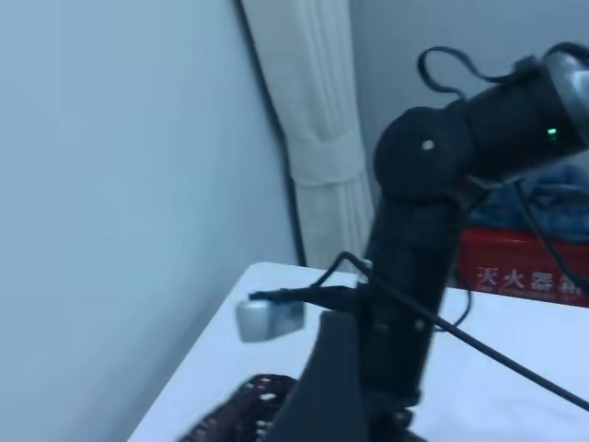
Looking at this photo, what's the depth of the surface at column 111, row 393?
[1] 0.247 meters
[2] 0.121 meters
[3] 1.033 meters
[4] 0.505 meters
[3] 1.033 meters
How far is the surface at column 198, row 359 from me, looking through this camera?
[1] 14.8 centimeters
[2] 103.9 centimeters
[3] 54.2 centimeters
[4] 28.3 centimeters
[2] 103.9 centimeters
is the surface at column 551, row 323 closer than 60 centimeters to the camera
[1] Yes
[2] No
[2] No
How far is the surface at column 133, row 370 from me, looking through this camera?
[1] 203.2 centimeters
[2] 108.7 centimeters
[2] 108.7 centimeters
